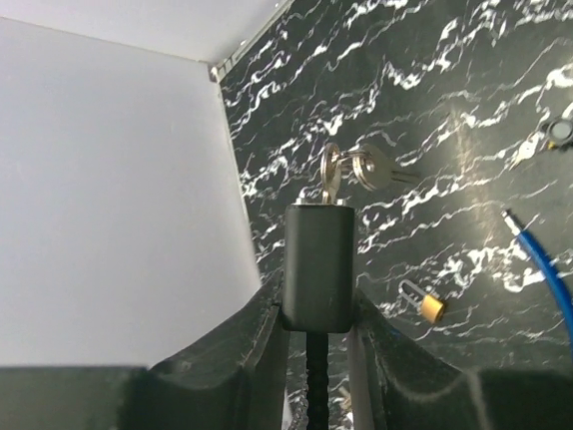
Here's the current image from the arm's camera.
In top-left-origin pixel coordinates, is the y of the black lock minus the y of the silver key @ (376, 170) negative or positive? Format: JSON
Answer:
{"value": "positive"}
Turn the image a quarter turn counterclockwise. Which of the black lock or the silver key @ (376, 170) would then be further left? Format: JSON
Answer:
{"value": "the silver key"}
Suppose one were moved onto the camera's line of sight to the other, both keeping their distances. Which of the black lock or the silver key @ (376, 170) would be blocked? Format: JSON
Answer:
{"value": "the silver key"}
